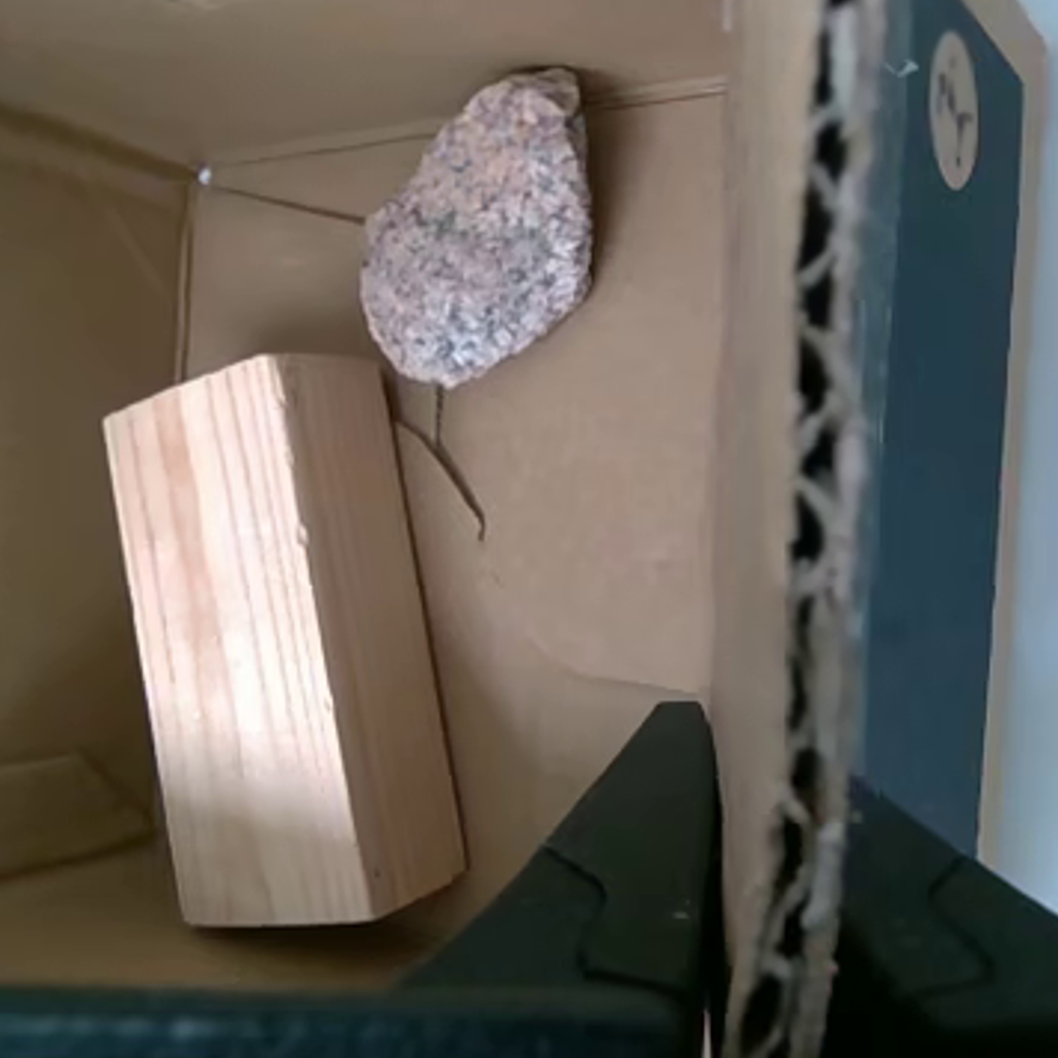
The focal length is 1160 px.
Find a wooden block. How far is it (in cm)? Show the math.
Pixel: (307, 783)
Edges: (236, 367), (329, 921)
Size in pixels = sqrt((329 - 236)^2 + (921 - 367)^2) = 562 px
Real size ≈ 11.9 cm
Distance from the camera = focal length * real size / size in pixels = 1160 * 11.9 / 562 = 24.6 cm
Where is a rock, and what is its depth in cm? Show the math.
Pixel: (479, 257)
Edges: (475, 93), (475, 375)
Size in pixels = 375 - 93 = 282 px
Real size ≈ 5.7 cm
Distance from the camera = focal length * real size / size in pixels = 1160 * 5.7 / 282 = 23.4 cm
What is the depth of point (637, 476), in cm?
23.9
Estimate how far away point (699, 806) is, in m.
0.081
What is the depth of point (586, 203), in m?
0.233
